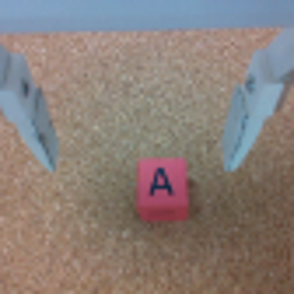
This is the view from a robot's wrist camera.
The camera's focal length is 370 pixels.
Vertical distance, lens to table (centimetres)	27.1
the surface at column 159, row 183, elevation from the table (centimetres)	3.3
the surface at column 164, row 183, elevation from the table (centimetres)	3.3
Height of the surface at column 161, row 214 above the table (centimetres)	1.7
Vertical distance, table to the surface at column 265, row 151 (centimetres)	0.0
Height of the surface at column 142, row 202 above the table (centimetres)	3.3
